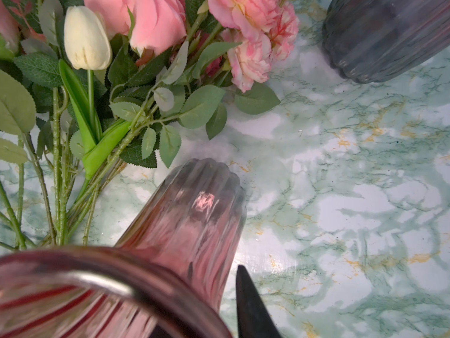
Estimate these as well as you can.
On the horizontal interval spanning the centers of the vase at pixel (x=387, y=28) and the white tulip bud at pixel (x=87, y=44), which end, left or right, is the vase at pixel (x=387, y=28) at?
A: right
B: left
Answer:
A
Suppose the gripper picks items starting from the bottom of the frame and working up. Which of the vase at pixel (x=387, y=28) or the stem at pixel (x=27, y=141) does it pick first?
A: the vase
B: the stem
Answer:
B
Suppose the stem at pixel (x=27, y=141) gets nudged to the left in the picture; would it end up more centred?
A: no
B: yes
Answer:
A
After spinning the image a half circle, would the stem at pixel (x=27, y=141) lie left or right of centre?
A: left
B: right
Answer:
B
Turn this photo 90° to the right: does the vase at pixel (x=387, y=28) end up below or above the white tulip bud at pixel (x=87, y=44)?
A: above
B: below
Answer:
B
